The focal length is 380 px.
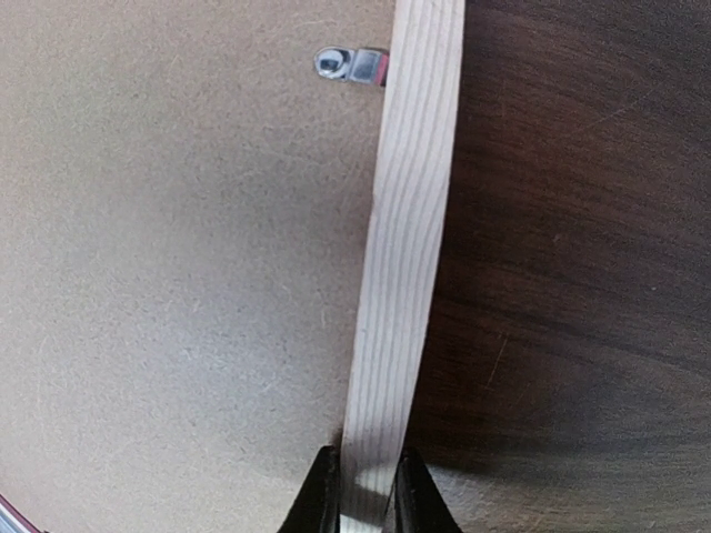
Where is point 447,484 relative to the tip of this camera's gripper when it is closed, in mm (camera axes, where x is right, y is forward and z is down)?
(24, 6, 12)

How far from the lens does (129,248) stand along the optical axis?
0.101m

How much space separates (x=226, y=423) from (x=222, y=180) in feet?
0.236

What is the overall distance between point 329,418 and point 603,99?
0.370 ft

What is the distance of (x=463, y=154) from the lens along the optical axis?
8.5 cm

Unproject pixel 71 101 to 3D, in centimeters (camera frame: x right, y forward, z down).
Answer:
(-10.5, 10.0, -5.9)

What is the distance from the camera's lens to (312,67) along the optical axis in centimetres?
8.6

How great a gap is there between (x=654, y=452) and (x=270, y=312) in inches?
5.06

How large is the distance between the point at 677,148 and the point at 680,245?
2.7 cm

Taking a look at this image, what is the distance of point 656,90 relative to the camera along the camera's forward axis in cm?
7.3

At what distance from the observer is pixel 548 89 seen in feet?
0.260

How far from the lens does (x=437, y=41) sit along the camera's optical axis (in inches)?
2.81

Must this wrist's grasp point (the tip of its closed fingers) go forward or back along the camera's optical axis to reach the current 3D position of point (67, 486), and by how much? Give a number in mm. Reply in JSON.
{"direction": "forward", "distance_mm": 40}

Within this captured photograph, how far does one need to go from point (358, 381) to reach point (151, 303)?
68 mm

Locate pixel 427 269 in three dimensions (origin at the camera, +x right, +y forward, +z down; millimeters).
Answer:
(14, 78, 1)

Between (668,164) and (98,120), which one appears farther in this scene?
(98,120)

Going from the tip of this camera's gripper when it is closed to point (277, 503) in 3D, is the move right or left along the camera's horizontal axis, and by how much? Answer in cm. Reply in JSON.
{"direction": "left", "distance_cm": 3.0}

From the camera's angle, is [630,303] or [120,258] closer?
[630,303]

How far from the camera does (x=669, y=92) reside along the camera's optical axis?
7.2 centimetres

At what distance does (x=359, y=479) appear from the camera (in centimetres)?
8.5

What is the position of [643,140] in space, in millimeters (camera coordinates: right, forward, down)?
(74, 76, -33)

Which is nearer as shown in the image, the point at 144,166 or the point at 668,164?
the point at 668,164

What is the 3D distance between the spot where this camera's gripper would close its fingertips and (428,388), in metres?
0.027

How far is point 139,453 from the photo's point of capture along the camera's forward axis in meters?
0.114
